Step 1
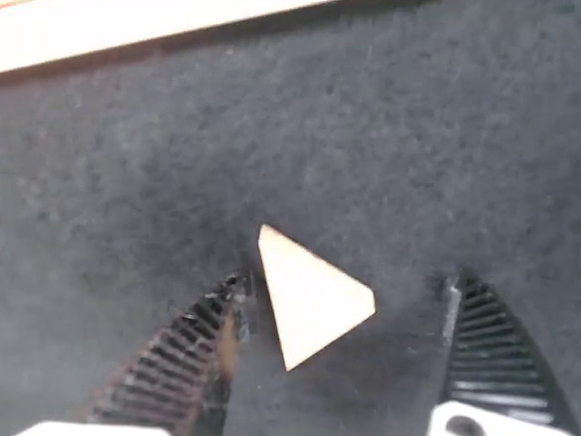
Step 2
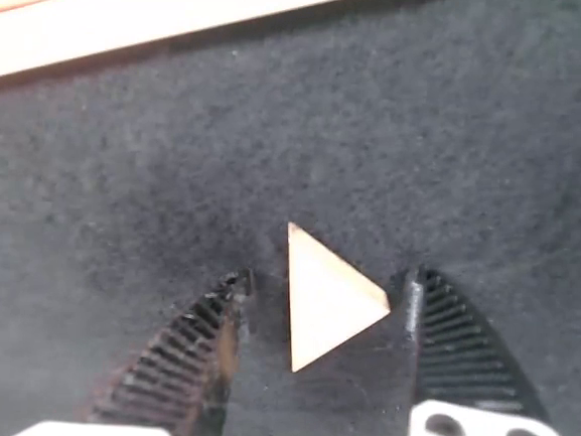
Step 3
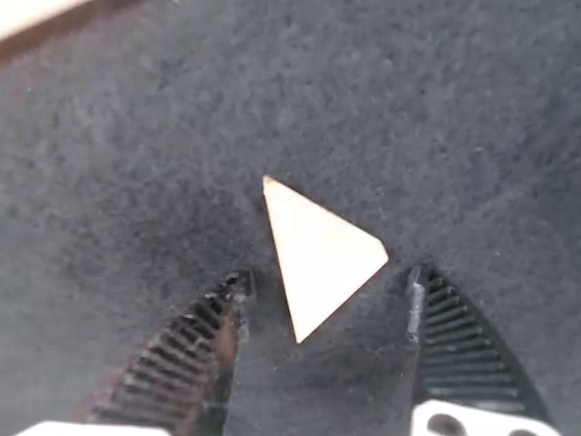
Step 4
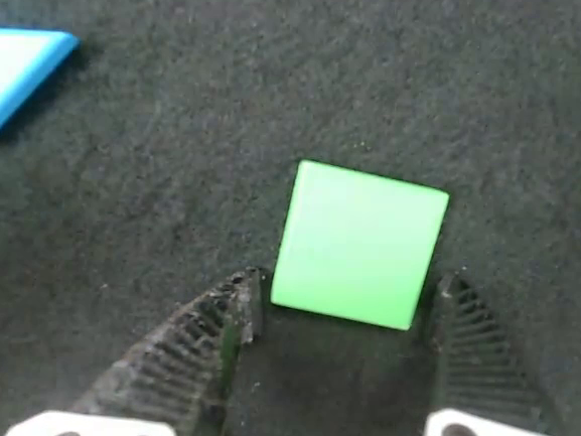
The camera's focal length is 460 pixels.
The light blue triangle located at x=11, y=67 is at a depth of 0.107m.
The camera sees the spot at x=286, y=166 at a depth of 0.115m.
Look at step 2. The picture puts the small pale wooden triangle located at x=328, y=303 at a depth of 0.122m.
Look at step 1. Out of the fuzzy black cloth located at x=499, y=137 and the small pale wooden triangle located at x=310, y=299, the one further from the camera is the small pale wooden triangle.
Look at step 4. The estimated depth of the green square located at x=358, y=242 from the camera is 0.114m.
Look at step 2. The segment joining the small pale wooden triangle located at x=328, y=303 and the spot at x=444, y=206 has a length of 0.040m.
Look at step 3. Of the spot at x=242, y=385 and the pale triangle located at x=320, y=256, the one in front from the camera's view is the pale triangle located at x=320, y=256.
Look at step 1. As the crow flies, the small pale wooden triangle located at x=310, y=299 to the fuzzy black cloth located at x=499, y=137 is 0.060m.
